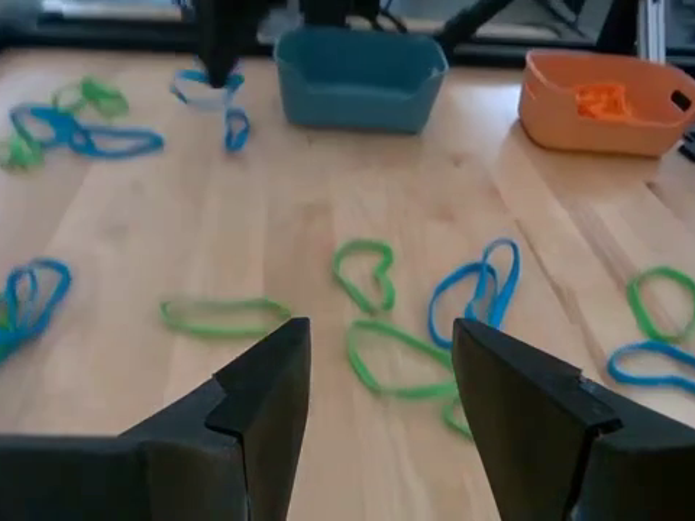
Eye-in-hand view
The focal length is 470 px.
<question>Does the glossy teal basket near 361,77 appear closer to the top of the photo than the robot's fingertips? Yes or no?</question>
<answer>yes</answer>
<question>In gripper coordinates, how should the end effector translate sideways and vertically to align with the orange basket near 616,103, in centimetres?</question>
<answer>right 24.8 centimetres, then up 4.9 centimetres</answer>
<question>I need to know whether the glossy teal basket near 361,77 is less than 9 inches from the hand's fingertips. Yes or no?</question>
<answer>no</answer>
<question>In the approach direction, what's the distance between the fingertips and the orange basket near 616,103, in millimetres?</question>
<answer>370 millimetres</answer>
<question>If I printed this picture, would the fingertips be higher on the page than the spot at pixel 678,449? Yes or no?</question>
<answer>yes</answer>
